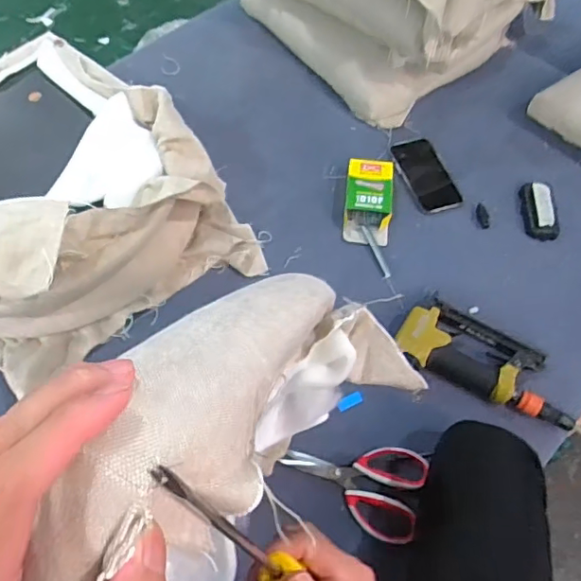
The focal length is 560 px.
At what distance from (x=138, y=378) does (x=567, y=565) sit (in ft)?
5.075

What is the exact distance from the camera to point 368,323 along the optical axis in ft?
1.827

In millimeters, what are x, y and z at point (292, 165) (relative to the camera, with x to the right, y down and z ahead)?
(4, -226, 1001)

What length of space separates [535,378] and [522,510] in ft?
0.866

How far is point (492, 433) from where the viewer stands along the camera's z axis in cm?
60.7

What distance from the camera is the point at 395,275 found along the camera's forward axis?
2.873 ft

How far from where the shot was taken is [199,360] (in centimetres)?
24.7

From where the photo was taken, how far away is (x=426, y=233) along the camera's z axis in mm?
928

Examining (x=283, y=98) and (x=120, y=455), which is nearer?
(x=120, y=455)

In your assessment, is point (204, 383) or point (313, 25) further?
point (313, 25)

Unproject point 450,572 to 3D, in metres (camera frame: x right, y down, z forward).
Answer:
(0.165, 0.290, 0.572)

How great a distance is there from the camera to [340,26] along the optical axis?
1.024 meters

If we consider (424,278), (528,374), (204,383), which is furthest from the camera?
(424,278)

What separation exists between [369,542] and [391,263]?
0.418 meters

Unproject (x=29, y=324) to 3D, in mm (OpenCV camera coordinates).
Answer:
(-358, 46, 763)

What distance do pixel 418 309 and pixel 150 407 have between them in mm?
656

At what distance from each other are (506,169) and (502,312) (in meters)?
0.301

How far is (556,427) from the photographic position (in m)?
0.745

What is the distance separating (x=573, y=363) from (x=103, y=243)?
68.2cm

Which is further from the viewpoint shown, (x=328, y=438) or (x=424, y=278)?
(x=424, y=278)

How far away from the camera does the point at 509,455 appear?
1.970ft

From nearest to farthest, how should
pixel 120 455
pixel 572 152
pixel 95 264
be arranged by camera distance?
pixel 120 455
pixel 95 264
pixel 572 152

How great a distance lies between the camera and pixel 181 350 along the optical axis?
249 mm
